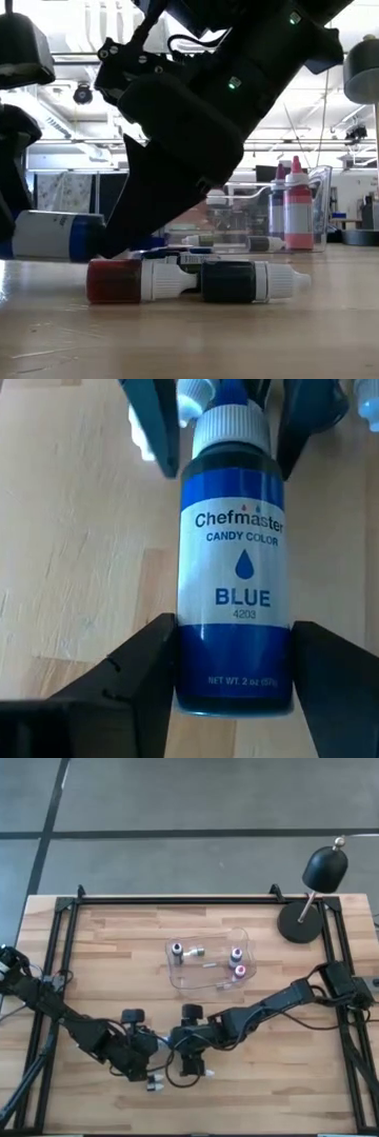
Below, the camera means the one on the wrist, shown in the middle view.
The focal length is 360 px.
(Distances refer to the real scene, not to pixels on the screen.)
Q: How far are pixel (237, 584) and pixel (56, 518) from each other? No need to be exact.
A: approx. 11 cm
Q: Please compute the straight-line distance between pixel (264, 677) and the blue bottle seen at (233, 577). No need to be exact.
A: approx. 3 cm
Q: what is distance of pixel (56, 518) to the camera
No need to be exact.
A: approx. 17 cm
